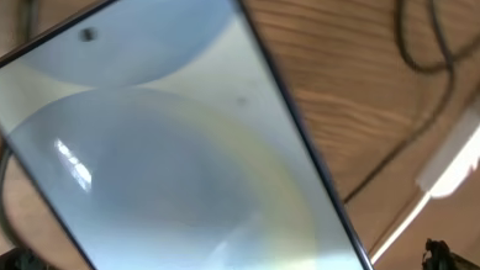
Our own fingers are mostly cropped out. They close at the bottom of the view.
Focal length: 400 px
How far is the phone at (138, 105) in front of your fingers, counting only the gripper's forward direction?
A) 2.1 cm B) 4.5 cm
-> A) 2.1 cm
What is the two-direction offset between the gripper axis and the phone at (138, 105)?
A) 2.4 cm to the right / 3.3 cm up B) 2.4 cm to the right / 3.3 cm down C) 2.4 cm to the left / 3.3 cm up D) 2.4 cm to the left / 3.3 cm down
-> C) 2.4 cm to the left / 3.3 cm up
